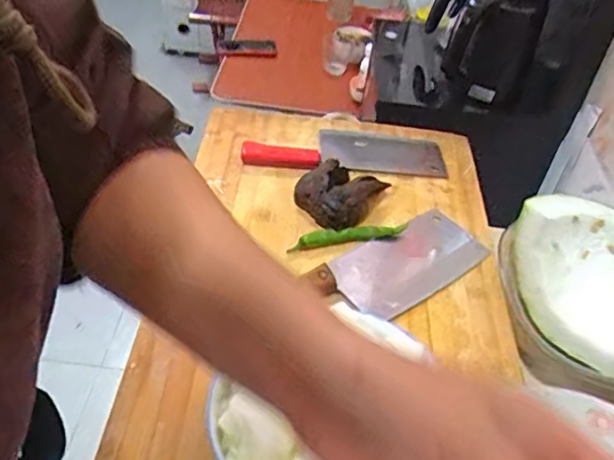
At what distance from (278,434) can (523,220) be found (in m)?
0.337

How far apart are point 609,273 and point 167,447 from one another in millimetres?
459

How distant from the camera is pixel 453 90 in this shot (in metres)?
1.065

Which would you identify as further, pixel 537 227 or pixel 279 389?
pixel 537 227

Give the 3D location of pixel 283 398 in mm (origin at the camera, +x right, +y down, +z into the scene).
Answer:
(-9, 62, 220)

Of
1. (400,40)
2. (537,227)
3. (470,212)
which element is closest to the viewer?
(537,227)

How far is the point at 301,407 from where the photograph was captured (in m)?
0.217

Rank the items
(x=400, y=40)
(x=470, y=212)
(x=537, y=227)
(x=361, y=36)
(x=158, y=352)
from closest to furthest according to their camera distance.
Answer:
1. (x=158, y=352)
2. (x=537, y=227)
3. (x=470, y=212)
4. (x=400, y=40)
5. (x=361, y=36)

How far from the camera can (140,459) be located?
1.531ft

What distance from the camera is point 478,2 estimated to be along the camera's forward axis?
98.0cm

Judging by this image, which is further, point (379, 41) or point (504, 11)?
point (379, 41)

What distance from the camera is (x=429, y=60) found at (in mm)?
1110

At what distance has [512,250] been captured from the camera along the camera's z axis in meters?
0.617

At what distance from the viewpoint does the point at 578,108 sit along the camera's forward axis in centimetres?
89.9

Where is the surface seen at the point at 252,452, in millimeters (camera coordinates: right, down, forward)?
(-37, 151, 406)

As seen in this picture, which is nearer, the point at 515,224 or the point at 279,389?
the point at 279,389

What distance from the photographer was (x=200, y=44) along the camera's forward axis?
2.240 metres

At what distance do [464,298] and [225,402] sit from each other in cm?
30.2

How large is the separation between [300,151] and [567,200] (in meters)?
0.311

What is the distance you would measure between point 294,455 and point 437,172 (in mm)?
464

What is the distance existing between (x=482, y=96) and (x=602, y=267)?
455 millimetres

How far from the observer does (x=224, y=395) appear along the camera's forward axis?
1.472ft

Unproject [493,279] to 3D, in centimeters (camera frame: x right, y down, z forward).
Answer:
(20.3, 5.4, 64.9)
